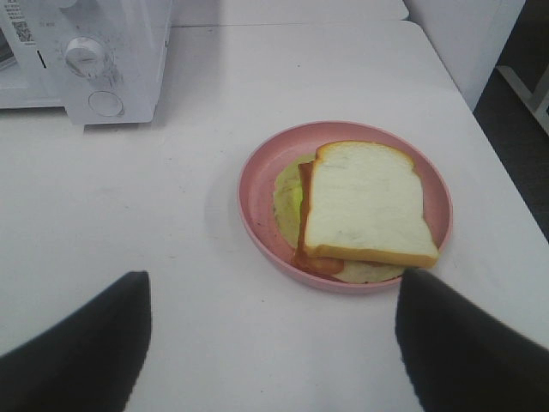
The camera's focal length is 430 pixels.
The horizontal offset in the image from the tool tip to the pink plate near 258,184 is 0.010 m left.
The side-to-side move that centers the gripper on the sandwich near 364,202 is 0.087 m right.
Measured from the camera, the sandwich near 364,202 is 0.384 m away.
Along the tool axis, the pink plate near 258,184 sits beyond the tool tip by 0.324 m.
